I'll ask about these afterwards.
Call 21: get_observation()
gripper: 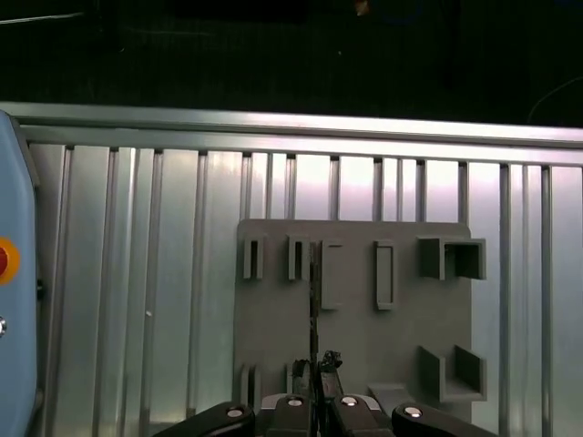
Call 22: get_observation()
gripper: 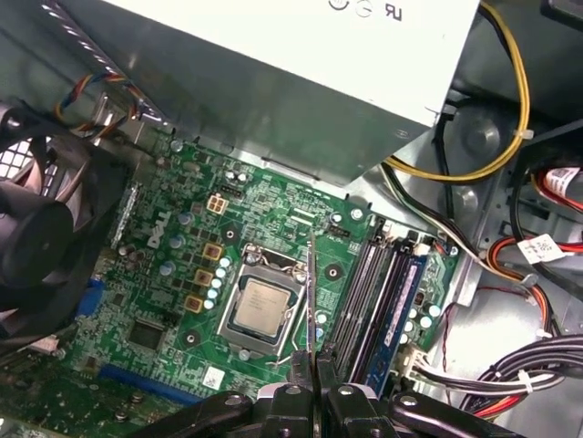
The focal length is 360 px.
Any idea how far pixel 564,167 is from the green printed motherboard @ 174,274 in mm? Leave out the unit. 244
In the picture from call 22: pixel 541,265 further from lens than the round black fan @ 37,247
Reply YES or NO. YES
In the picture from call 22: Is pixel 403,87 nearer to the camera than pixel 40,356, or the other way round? pixel 403,87
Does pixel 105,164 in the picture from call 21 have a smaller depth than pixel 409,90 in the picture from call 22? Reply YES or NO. NO
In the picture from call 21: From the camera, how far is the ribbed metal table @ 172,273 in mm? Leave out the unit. 314
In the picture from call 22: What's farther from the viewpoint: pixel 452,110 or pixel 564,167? pixel 452,110
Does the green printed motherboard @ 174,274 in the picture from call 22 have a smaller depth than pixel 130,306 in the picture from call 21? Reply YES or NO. YES
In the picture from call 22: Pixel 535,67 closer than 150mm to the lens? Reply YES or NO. NO
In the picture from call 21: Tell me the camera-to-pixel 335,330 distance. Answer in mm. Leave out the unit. 312
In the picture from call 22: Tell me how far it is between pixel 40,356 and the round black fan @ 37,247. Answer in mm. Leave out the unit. 122
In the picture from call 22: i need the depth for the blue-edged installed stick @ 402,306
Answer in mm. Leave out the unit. 226
